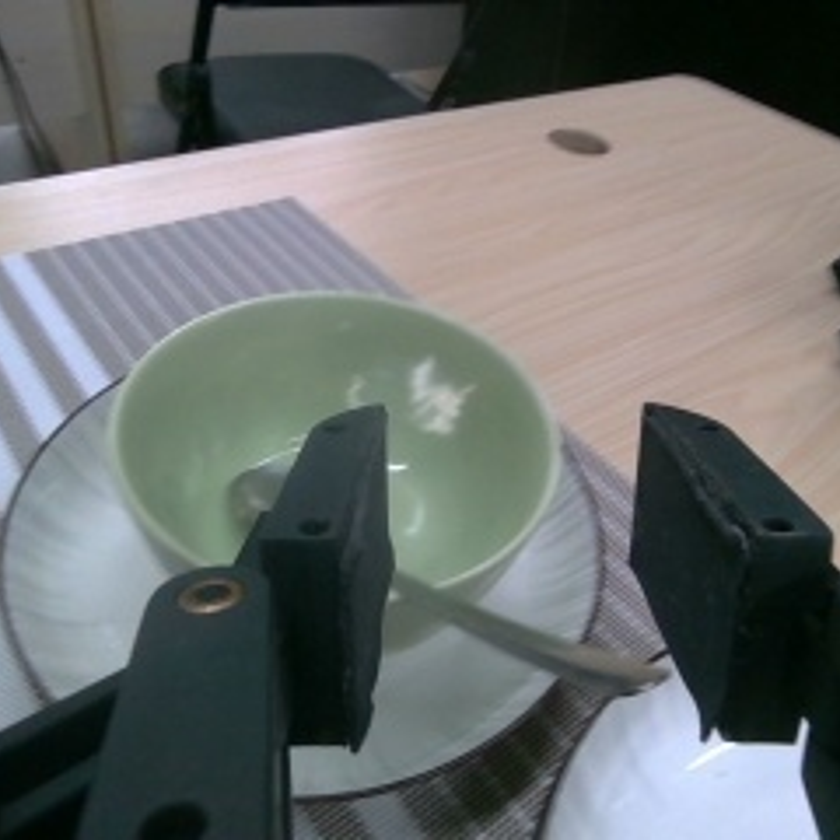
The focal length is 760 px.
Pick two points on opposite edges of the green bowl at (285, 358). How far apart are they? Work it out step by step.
True span ≈ 12.1 cm
Edges: (115, 412), (557, 458)
Span in the image = sqrt((557 - 115)^2 + (458 - 412)^2) = 444 px
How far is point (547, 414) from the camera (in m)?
0.222
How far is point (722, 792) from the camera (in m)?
0.207
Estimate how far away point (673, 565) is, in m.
0.090
